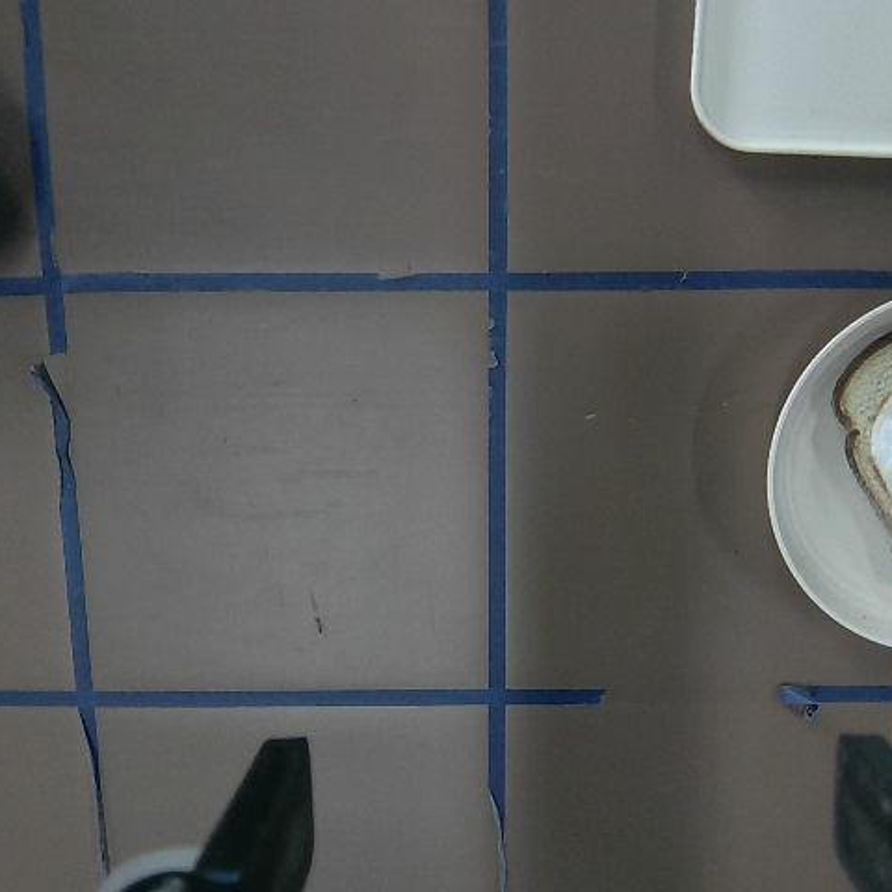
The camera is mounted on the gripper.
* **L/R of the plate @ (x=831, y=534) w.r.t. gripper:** Right
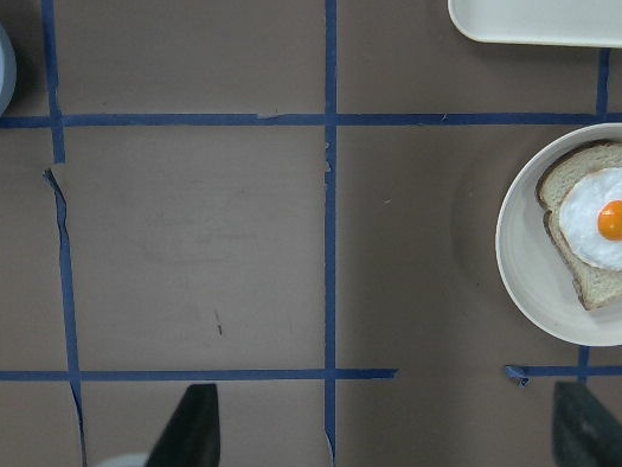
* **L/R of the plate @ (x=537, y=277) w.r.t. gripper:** Right
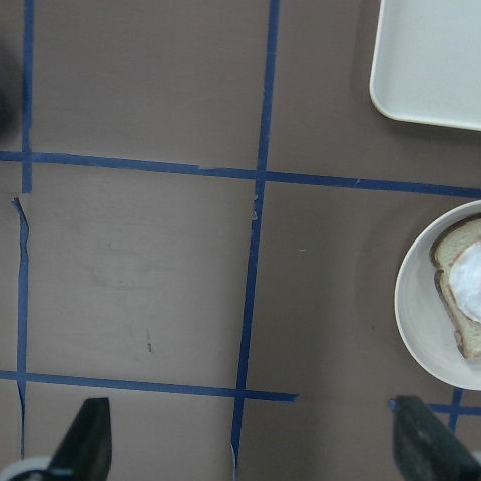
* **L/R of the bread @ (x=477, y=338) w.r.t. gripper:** Right
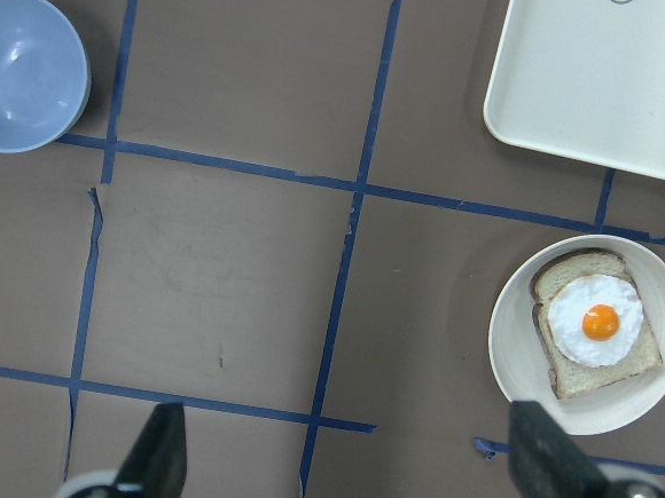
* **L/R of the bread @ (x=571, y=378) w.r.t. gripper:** Right
